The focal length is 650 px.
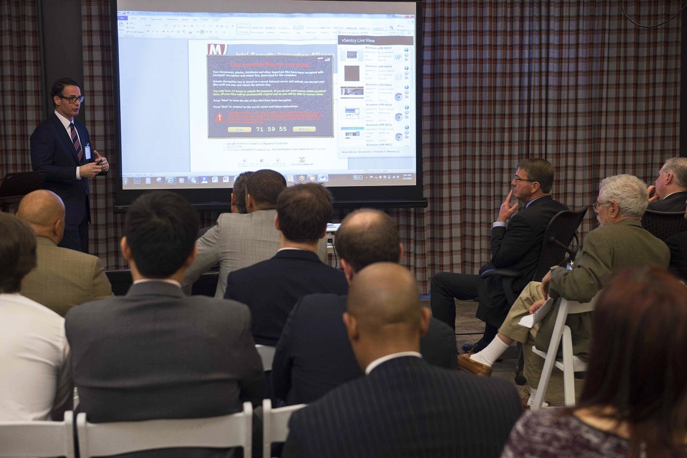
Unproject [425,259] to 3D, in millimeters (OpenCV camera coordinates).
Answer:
(680, 249, 5371)

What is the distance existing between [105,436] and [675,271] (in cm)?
273

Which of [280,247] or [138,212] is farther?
[280,247]

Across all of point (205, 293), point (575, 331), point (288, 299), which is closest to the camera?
point (288, 299)

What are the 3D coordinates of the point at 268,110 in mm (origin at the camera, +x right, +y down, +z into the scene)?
(-556, -883, 4824)

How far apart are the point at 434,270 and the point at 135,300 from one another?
4244 mm

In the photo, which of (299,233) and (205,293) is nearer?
(299,233)

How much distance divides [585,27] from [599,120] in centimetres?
77

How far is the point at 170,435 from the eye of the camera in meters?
1.33

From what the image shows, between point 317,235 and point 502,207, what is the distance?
1750 mm

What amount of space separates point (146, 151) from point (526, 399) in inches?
124

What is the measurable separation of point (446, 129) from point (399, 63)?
2.32 feet

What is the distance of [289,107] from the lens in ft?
15.9

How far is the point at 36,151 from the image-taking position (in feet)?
13.9

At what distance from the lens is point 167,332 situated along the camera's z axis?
1.36 metres

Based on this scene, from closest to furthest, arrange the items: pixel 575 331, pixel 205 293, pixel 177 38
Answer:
pixel 575 331
pixel 205 293
pixel 177 38

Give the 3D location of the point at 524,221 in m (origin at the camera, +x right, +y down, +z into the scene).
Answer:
(0.93, -0.04, 3.34)

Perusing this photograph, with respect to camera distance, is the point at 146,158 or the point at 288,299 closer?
the point at 288,299

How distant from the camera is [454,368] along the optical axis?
1614 mm

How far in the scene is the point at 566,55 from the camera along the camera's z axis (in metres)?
5.34

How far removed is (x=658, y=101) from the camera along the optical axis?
547cm

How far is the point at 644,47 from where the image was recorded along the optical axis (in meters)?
5.41

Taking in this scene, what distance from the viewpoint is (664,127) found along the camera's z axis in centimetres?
553
